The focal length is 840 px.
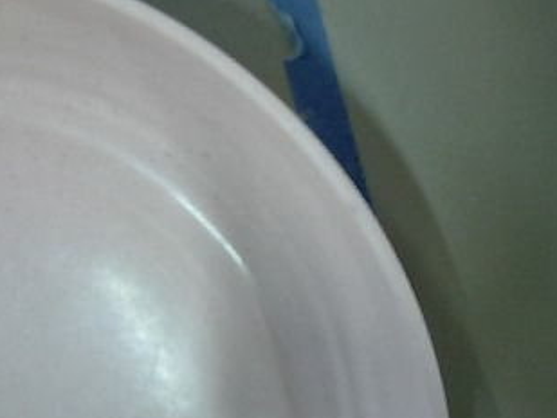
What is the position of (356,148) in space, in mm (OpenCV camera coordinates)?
(16, -12, 170)

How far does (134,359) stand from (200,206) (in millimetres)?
36

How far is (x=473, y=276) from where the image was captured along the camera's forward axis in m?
0.170

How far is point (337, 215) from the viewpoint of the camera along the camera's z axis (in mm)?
154

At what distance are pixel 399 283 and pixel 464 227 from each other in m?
0.025

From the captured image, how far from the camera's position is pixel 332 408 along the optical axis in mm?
174

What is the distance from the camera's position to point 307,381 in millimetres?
176

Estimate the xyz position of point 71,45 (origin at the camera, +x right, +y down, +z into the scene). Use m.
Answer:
(-0.040, -0.031, 0.164)

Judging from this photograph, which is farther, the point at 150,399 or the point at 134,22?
the point at 150,399

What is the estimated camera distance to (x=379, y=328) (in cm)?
15.9

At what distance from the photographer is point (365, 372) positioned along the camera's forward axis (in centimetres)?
16.6

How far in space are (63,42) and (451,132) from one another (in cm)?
7.8

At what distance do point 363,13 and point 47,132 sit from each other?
0.069 metres

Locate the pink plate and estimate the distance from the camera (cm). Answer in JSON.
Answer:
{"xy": [31, 308], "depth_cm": 18.3}

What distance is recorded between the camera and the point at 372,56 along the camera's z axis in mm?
167

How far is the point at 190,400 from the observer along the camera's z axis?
0.592ft

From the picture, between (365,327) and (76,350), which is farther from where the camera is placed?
(76,350)
